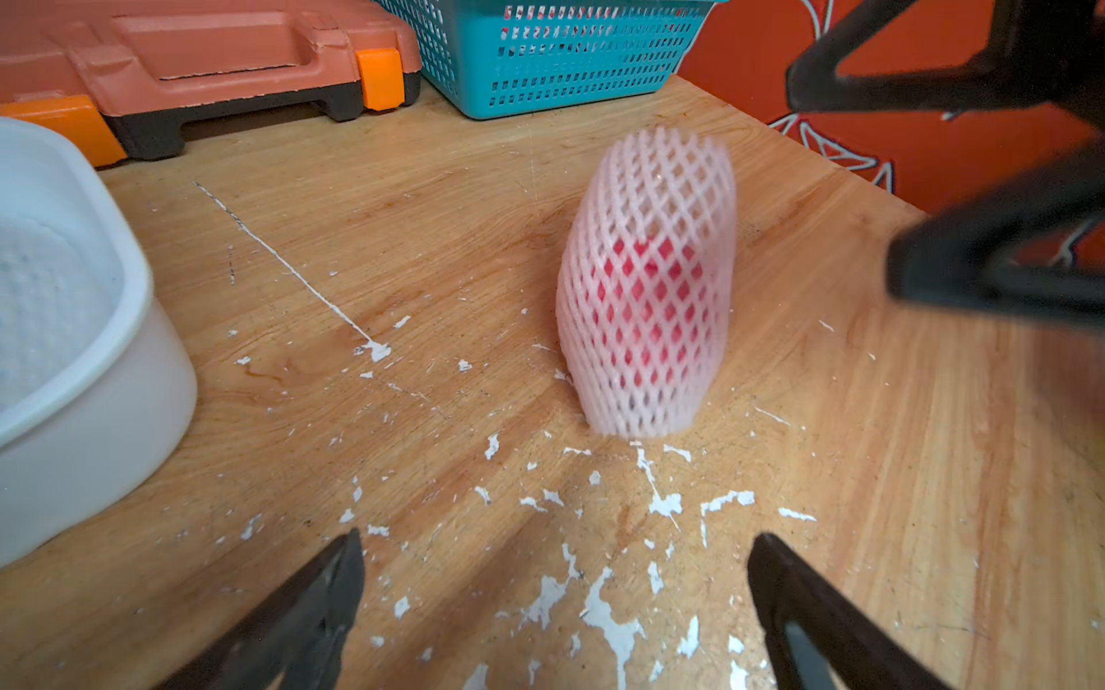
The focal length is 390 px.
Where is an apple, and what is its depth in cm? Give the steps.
Position in the image: (651, 300)
Opposite edges: (647, 237), (653, 383)
Span in pixels = sqrt((653 - 647)^2 + (383 - 237)^2) = 146 px
Physical span ≈ 5.6 cm
Depth = focal length * physical span / span in pixels = 390 * 5.6 / 146 = 15.0 cm
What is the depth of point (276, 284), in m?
0.208
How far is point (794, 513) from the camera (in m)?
0.187
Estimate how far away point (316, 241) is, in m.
0.232
